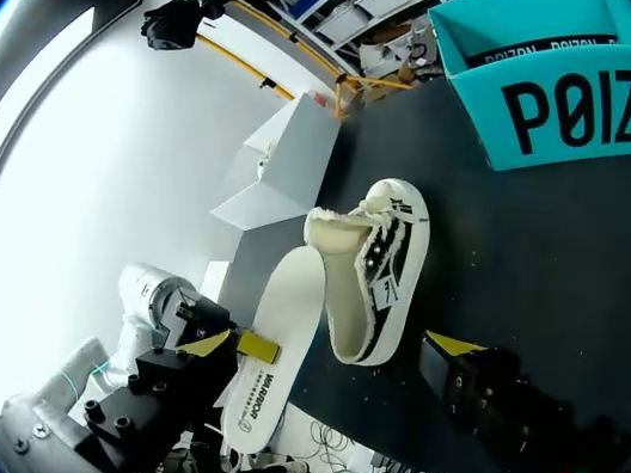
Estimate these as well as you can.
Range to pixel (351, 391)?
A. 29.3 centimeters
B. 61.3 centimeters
A. 29.3 centimeters
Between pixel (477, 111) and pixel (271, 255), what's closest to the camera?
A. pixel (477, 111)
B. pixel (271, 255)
A. pixel (477, 111)
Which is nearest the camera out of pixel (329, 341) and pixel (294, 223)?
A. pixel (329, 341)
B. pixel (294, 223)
A. pixel (329, 341)
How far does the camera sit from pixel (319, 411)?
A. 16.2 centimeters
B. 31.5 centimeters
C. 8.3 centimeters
B. 31.5 centimeters
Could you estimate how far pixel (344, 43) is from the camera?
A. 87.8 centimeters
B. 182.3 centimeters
B. 182.3 centimeters
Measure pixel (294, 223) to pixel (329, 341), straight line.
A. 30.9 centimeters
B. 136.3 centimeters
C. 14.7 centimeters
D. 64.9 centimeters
A. 30.9 centimeters
